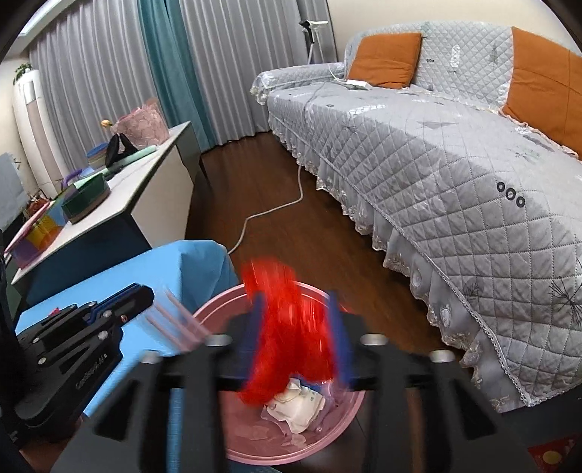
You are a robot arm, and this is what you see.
In this image, which is closer: the spot at pixel (335, 284) or the spot at pixel (206, 143)?
A: the spot at pixel (206, 143) B: the spot at pixel (335, 284)
Answer:
B
How far off is the spot at pixel (134, 306) from whoever took this picture?
A: 29.9cm B: 13.0cm C: 19.7cm D: 8.5cm
Answer:
B
Camera distance of the spot at pixel (361, 51)?
A: 210.4cm B: 24.0cm C: 102.0cm D: 49.5cm
Answer:
C
Which is nearest the camera out of the spot at pixel (155, 415) and the spot at pixel (266, 79)?
A: the spot at pixel (266, 79) B: the spot at pixel (155, 415)
Answer:
B
i need the depth for the spot at pixel (439, 358)
A: 6.3cm B: 4.1cm
Answer:
A
Now find how far the spot at pixel (439, 358) is from the spot at pixel (266, 79).
A: 169.8cm B: 323.9cm C: 46.7cm D: 89.0cm
Answer:
A
